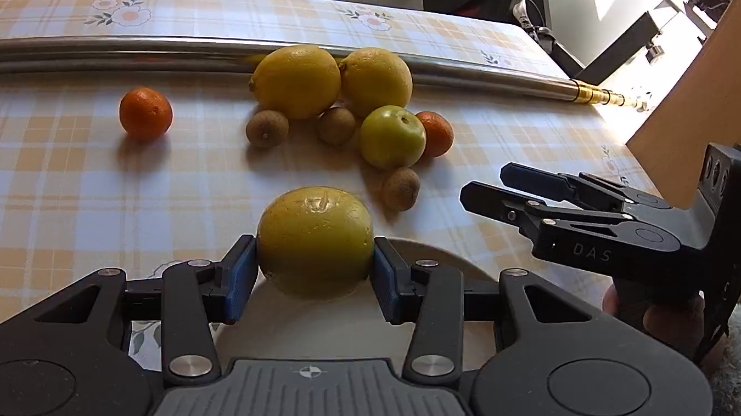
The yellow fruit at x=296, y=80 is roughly 6.3 cm across.
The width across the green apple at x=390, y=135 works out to 4.6 cm.
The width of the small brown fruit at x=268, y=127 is 2.8 cm.
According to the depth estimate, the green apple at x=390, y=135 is 27.2 cm from the camera.
